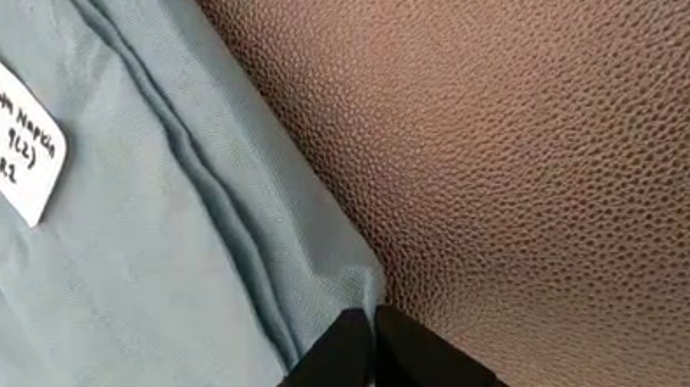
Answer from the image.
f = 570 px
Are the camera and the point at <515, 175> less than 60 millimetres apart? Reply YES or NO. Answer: NO.
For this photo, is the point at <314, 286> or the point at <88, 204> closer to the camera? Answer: The point at <314, 286>.
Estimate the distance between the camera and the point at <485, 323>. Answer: ~121 millimetres.
